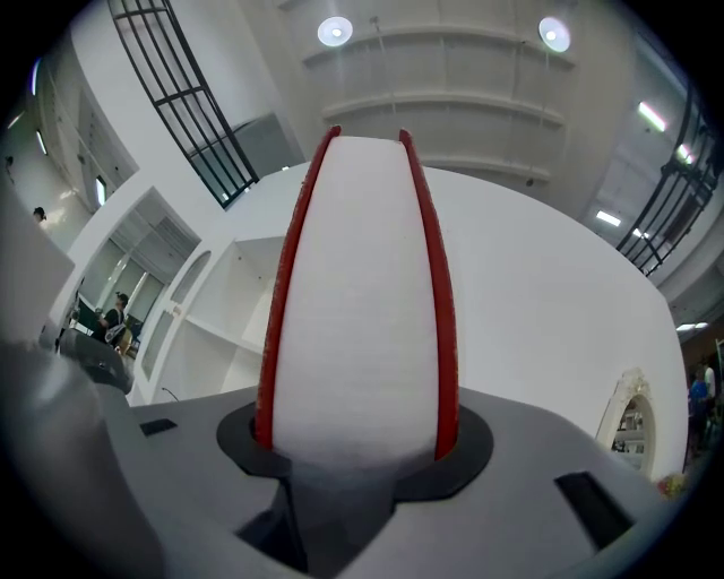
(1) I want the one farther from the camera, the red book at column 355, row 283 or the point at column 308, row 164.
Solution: point at column 308, row 164
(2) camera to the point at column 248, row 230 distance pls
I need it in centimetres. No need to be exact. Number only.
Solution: 110
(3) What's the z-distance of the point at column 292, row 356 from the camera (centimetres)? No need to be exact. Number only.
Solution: 6
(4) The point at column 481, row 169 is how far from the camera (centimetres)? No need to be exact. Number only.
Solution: 291
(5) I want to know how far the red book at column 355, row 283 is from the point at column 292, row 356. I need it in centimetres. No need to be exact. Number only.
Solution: 4
